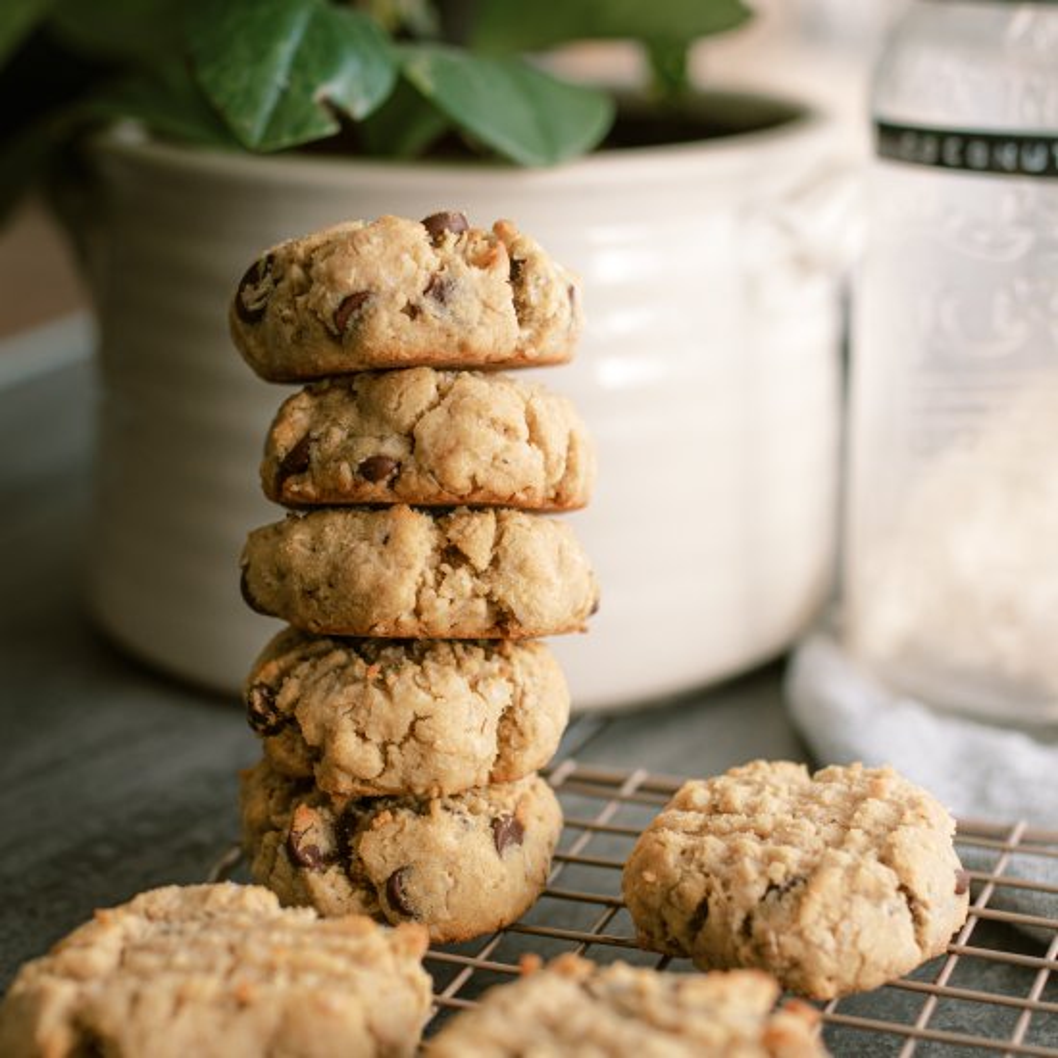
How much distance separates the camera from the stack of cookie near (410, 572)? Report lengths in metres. Roughly 0.440 metres.
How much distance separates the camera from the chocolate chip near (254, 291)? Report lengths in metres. Roughly 0.448 metres.
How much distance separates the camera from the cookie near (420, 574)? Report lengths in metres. Roughly 0.441 metres.
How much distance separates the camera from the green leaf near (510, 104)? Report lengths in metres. Roughly 0.544 metres.
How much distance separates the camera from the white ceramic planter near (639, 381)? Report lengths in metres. Roughly 0.564 metres.
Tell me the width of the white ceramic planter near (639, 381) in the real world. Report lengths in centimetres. Close to 16.0 centimetres.
